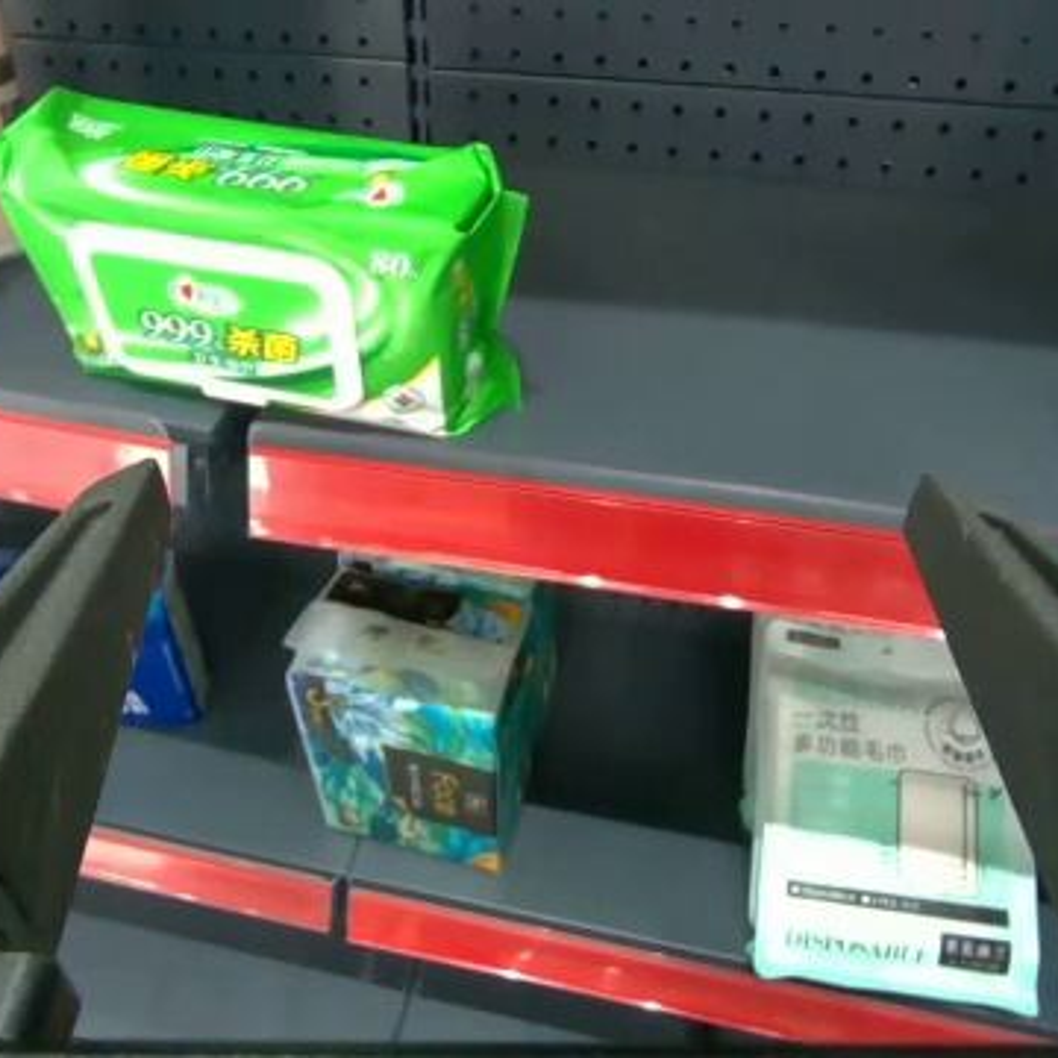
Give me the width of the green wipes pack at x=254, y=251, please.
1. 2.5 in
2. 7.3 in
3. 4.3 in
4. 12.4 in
3. 4.3 in
